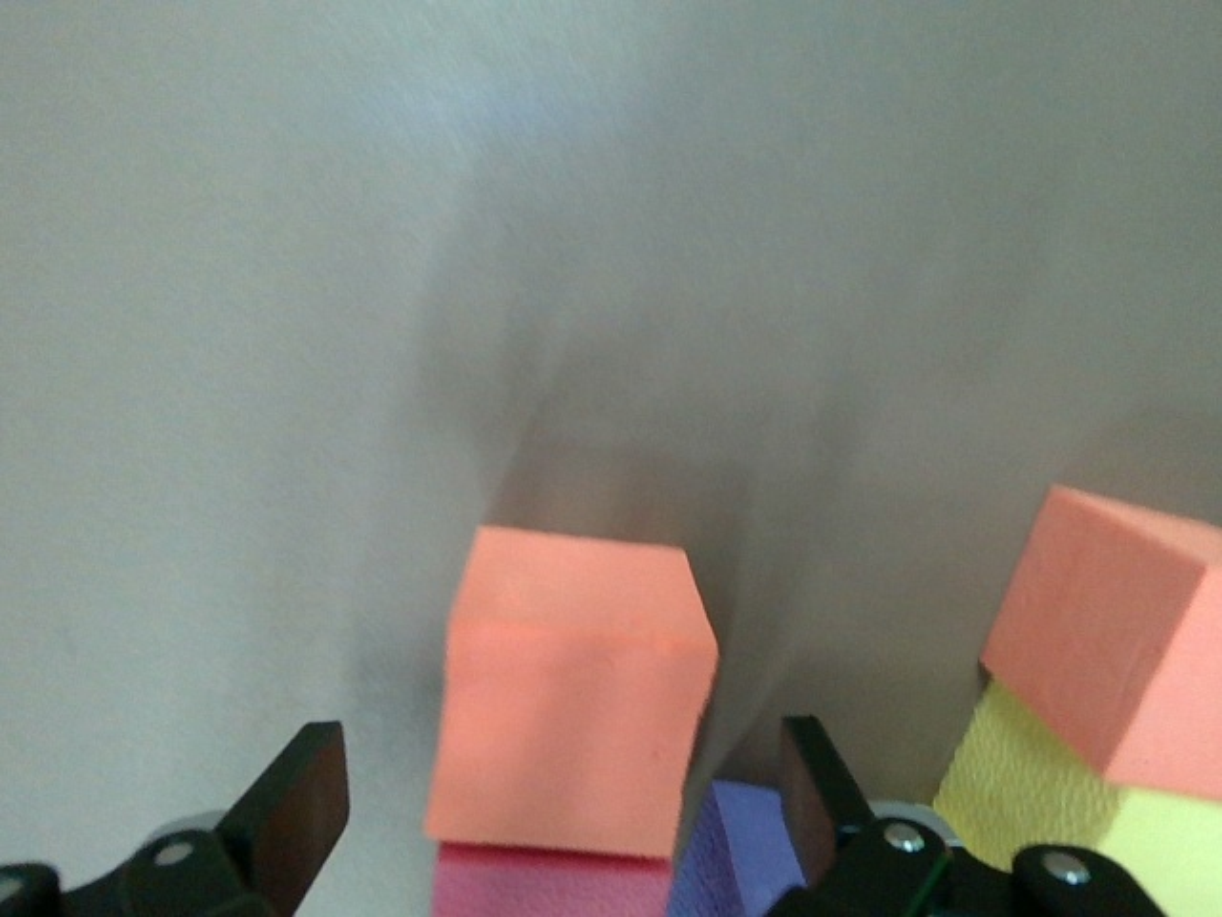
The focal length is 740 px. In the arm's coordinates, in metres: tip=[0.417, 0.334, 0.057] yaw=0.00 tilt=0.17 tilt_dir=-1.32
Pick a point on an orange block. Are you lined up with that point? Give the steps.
Orange block: pixel (579, 644)
Going straight down, the gripper lands at: (566, 727)
Error right in the image ≈ 0.003 m
Error up in the image ≈ 0.021 m
Image right, in the arm's axes = (cos(yaw), sin(yaw)) = (cos(0.00), sin(0.00)) = (1.000, 0.000)
Image up, in the arm's axes = (-sin(yaw), cos(yaw)) = (0.000, 1.000)
Move = error right · image right + error up · image up = 0.003 · (1.000, 0.000) + 0.021 · (0.000, 1.000) = (0.003, 0.021) m
Target = tip + move = (0.417, 0.334) + (0.003, 0.021) = (0.420, 0.355) m
Length of the move = √(0.003² + 0.021²) = 0.021 m
Lined up (within 0.02 m)? 0.021 ≥ 0.02, so no
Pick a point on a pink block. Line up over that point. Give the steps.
Pink block: pixel (482, 879)
Going straight down, the gripper lands at: (566, 727)
Error right in the image ≈ -0.021 m
Error up in the image ≈ -0.042 m
Image right, in the arm's axes = (cos(yaw), sin(yaw)) = (cos(0.00), sin(0.00)) = (1.000, 0.000)
Image up, in the arm's axes = (-sin(yaw), cos(yaw)) = (0.000, 1.000)
Move = error right · image right + error up · image up = -0.021 · (1.000, 0.000) + (-0.042) · (0.000, 1.000) = (-0.021, -0.042) m
Target = tip + move = (0.417, 0.334) + (-0.021, -0.042) = (0.396, 0.292) m
Length of the move = √((-0.021)² + (-0.042)²) = 0.047 m
Lined up already (within 0.02 m)? 0.047 ≥ 0.02, so no
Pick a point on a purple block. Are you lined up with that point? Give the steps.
Purple block: pixel (739, 864)
Going straight down, the gripper lands at: (566, 727)
Error right in the image ≈ 0.049 m
Error up in the image ≈ -0.072 m
Image right, in the arm's axes = (cos(yaw), sin(yaw)) = (cos(0.00), sin(0.00)) = (1.000, 0.000)
Image up, in the arm's axes = (-sin(yaw), cos(yaw)) = (0.000, 1.000)
Move = error right · image right + error up · image up = 0.049 · (1.000, 0.000) + (-0.072) · (0.000, 1.000) = (0.049, -0.072) m
Target = tip + move = (0.417, 0.334) + (0.049, -0.072) = (0.466, 0.262) m
Length of the move = √(0.049² + (-0.072)²) = 0.087 m
Lined up (within 0.02 m)? 0.087 ≥ 0.02, so no
